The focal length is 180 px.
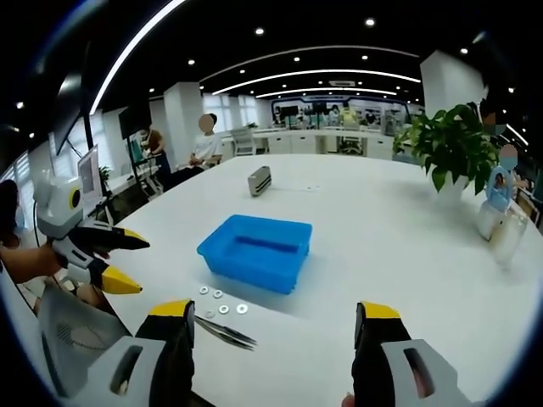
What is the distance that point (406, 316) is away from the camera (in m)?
0.169

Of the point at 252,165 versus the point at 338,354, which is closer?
the point at 338,354

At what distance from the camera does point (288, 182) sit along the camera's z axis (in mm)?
645

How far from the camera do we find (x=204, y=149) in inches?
79.20

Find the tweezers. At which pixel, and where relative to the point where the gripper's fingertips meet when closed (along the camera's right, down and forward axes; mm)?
(222, 332), offset (-73, 96, 71)

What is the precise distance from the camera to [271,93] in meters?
4.579

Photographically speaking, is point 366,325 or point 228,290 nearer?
point 366,325

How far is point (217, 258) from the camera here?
0.264 m

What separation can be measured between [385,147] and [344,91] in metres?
3.387

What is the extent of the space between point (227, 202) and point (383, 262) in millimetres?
462

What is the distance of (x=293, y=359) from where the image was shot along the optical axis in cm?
15.9

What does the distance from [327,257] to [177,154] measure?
12.565ft

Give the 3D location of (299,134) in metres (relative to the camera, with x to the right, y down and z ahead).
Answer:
(0.371, -1.160, 2.375)

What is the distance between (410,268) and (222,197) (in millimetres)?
565

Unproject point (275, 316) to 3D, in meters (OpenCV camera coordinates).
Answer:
(0.002, 0.138, 0.217)

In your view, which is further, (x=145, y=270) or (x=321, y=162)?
(x=321, y=162)

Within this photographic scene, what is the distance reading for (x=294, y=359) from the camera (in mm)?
158

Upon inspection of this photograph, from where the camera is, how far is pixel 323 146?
2858mm
